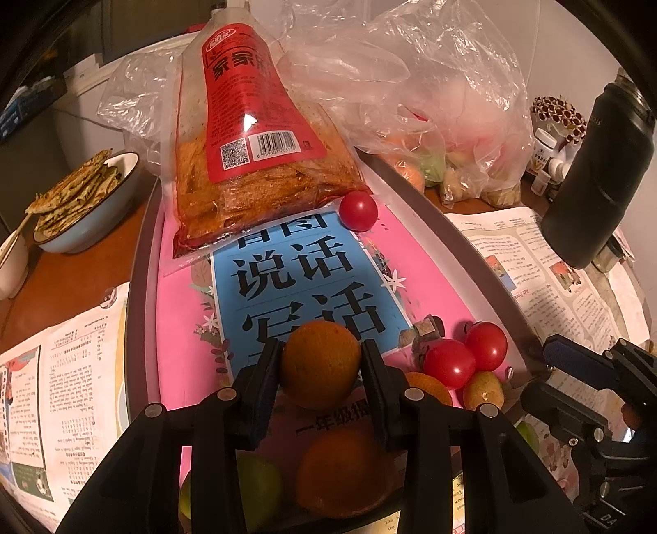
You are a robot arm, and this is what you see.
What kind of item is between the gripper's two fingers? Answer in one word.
Fruit
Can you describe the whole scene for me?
A black gripper reaches over a tray that has a pink and blue printed cover with Chinese writing, several fruits and small tomatoes, and a plastic bag of food with a red label. Around it on a wooden table are printed papers, clear plastic bags, a bowl of flat browned food and a dark bottle.
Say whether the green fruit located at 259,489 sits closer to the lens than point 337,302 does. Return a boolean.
true
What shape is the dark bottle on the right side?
It is a tall cylinder that narrows near the top.
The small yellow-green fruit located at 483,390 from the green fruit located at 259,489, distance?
11.5cm
